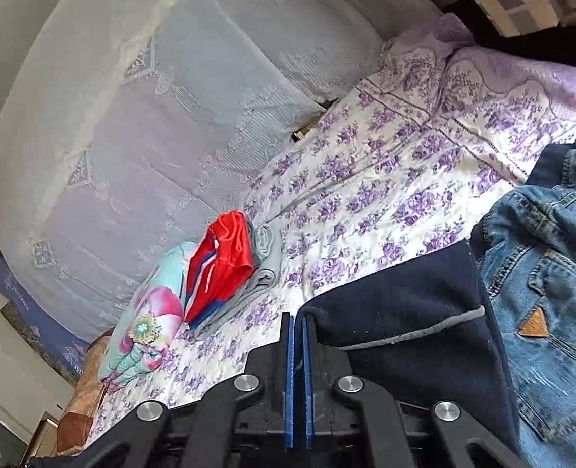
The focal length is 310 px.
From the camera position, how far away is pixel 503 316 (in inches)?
7.18

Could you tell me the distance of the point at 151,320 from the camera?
713mm

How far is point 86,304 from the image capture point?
1136 mm

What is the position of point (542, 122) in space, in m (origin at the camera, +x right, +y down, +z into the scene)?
(0.332, -0.150, 0.287)

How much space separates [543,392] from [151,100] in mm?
1002

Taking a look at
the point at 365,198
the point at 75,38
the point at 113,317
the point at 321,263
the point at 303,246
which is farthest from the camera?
the point at 113,317

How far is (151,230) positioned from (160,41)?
0.619 m

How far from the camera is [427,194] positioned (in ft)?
1.282

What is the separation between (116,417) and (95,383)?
331 mm

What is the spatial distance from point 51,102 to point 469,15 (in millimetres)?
1269

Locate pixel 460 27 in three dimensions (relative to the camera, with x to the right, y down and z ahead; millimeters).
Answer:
(359, -443, 473)

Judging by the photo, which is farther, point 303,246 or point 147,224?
point 147,224

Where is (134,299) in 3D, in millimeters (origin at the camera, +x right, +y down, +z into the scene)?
(-564, 233, 1019)

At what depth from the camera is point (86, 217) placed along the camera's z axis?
3.173 ft

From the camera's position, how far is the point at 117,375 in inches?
30.76

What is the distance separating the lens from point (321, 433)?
0.206ft

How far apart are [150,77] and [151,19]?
0.185 meters

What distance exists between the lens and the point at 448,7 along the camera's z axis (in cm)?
56.0

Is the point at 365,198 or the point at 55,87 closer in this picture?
the point at 365,198

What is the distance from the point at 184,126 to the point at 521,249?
0.847m

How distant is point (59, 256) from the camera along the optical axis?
1025 mm

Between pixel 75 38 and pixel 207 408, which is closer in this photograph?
pixel 207 408

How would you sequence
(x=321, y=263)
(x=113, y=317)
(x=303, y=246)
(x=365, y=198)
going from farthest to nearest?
(x=113, y=317), (x=303, y=246), (x=365, y=198), (x=321, y=263)
